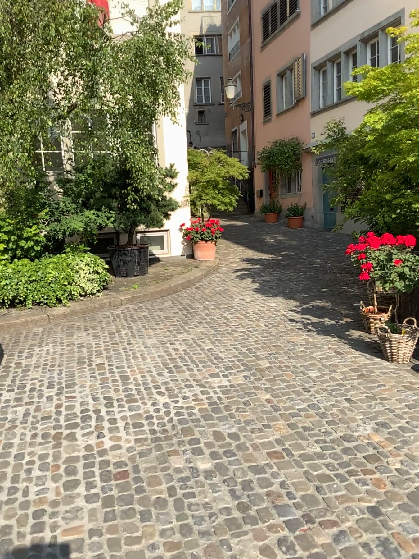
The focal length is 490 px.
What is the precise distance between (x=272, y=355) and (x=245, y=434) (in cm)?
154

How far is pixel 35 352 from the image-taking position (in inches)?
195

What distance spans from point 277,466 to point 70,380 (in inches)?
81.6

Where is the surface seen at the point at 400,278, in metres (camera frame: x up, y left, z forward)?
(0.01, -1.73, 4.49)

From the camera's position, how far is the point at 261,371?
4.20 meters

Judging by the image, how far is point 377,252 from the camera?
14.3 ft

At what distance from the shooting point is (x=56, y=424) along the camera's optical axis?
3.30 meters

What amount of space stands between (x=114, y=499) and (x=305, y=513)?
94 cm

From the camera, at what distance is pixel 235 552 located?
2.10 metres

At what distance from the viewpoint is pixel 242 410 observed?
11.4ft

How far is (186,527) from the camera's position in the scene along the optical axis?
2.26 metres

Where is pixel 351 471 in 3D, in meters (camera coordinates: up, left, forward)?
(-1.04, -0.77, 2.67)

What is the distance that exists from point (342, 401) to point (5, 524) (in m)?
2.30

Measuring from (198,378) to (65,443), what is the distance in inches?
52.4

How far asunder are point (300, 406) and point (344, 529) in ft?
4.27

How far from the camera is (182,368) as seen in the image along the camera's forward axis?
433cm

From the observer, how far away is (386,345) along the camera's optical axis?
14.3 ft

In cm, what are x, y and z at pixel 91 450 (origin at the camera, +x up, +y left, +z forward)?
(-103, 71, 296)
